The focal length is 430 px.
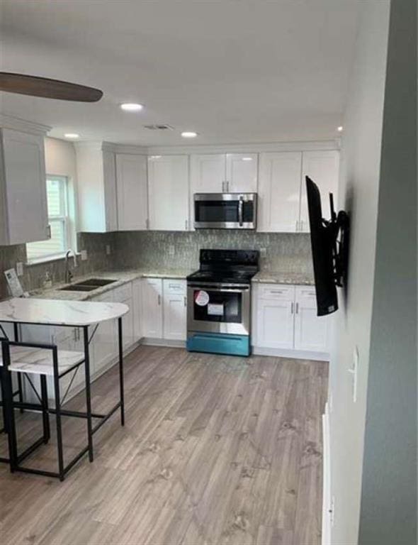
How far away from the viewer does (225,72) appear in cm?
216

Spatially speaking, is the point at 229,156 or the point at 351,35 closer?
the point at 351,35

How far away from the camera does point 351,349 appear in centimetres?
136

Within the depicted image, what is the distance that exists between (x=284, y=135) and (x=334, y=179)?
2.81 feet

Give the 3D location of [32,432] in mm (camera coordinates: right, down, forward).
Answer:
(-1380, 1248, 3338)

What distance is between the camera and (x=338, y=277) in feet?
5.69

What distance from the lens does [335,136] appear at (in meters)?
4.37

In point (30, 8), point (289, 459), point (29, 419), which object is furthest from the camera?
point (29, 419)

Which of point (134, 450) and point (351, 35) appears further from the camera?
point (134, 450)

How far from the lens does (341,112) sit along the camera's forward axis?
3.11 m

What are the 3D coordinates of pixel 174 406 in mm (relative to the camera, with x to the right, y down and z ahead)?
(-305, 1193, 3797)

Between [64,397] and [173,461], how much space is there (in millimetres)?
1133

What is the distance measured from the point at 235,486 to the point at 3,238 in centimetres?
252

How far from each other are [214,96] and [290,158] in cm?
241

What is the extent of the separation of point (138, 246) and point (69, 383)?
95.9 inches

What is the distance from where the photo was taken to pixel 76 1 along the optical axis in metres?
1.40

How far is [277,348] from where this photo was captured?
197 inches

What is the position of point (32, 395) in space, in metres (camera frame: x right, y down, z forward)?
(-1.51, 1.05, 3.65)

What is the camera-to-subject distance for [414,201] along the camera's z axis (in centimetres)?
75

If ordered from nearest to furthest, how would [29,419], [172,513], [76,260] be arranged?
[172,513] → [29,419] → [76,260]

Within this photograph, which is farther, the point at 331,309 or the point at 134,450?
the point at 134,450

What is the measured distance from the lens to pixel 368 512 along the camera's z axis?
0.83 m

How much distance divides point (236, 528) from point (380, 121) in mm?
2315
